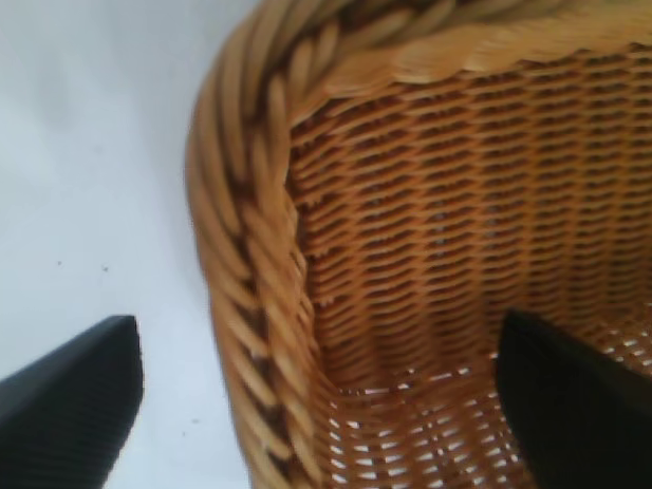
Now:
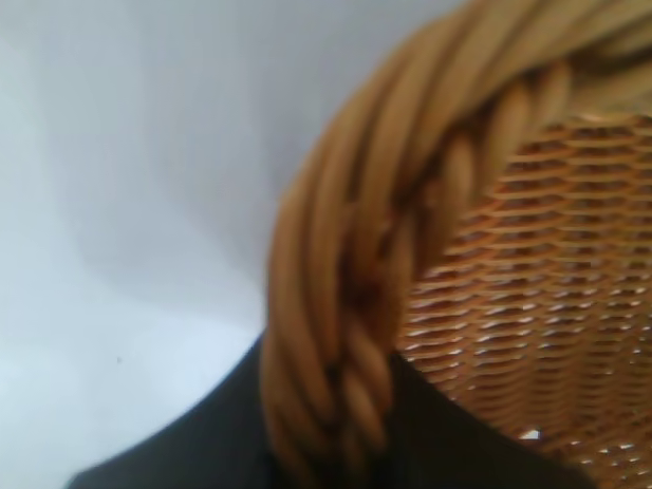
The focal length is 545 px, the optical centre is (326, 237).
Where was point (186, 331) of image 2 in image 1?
[180, 254]
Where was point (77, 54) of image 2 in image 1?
out of view
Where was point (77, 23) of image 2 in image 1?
out of view
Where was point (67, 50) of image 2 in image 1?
out of view
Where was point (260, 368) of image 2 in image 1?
on the gripper
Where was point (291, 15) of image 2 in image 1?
out of view
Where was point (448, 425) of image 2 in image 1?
on the gripper
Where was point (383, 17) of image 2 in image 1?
out of view
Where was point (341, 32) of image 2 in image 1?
out of view
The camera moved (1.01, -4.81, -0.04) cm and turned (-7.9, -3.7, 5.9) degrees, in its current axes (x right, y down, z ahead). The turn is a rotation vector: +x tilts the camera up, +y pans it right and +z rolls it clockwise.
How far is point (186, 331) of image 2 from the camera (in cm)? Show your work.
Same point in image 1: (180, 254)
Lens distortion: small
With the camera's turn undone = (180, 254) rotated by (7.9, 3.7, -5.9) degrees = (215, 192)
Disparity in y = 192 − 331 = -139 px
Pixels from centre = 192 − 237 = -45 px
Depth = (focal length × move down − pixels from centre × move ahead) ÷ disparity = (545 × (-4.81) − (-45) × (-0.04)) ÷ (-139) = (-2621.45 − 1.8) ÷ (-139) = -2623.25 ÷ (-139) = 18.9 cm
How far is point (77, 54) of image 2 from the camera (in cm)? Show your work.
Same point in image 1: out of view, so can't triangulate
Depth ≈ 14.2 cm
